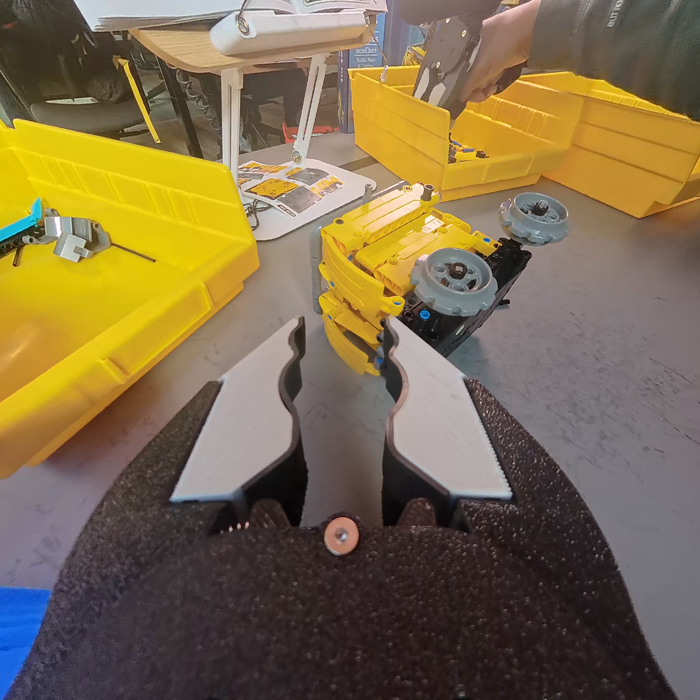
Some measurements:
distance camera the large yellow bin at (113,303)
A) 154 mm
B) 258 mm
B
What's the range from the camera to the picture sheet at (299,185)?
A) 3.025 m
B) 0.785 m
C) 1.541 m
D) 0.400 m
D
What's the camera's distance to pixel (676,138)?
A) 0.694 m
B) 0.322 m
B
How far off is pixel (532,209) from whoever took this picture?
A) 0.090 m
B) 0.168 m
B
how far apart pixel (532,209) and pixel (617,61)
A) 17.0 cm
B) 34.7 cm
B
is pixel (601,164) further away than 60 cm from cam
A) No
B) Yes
A
